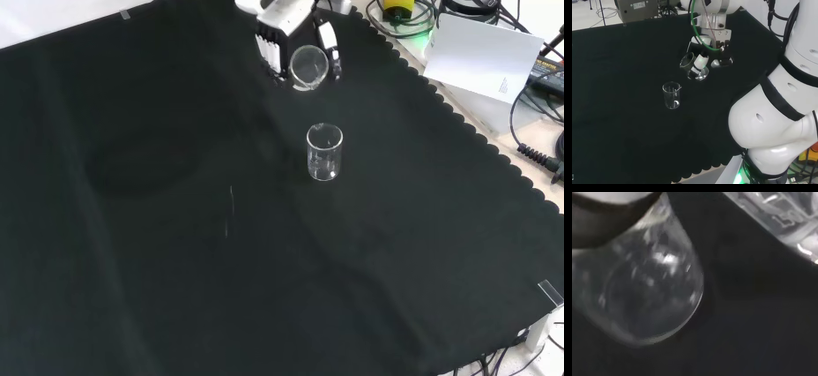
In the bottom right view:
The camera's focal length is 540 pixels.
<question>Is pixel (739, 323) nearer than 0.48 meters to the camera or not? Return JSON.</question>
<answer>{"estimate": true}</answer>
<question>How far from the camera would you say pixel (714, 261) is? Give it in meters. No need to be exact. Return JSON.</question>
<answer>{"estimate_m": 0.30}</answer>
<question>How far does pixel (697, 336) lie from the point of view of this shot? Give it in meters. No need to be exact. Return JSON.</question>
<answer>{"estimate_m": 0.28}</answer>
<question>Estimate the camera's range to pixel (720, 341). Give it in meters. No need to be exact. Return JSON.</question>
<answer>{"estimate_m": 0.28}</answer>
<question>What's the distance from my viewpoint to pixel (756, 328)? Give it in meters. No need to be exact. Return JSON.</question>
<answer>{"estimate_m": 0.28}</answer>
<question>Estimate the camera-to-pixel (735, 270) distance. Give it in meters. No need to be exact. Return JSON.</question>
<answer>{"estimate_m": 0.30}</answer>
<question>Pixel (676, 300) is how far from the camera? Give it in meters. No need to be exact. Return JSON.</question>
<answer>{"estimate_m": 0.30}</answer>
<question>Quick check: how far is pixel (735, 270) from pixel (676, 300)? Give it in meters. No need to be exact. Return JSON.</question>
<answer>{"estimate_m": 0.04}</answer>
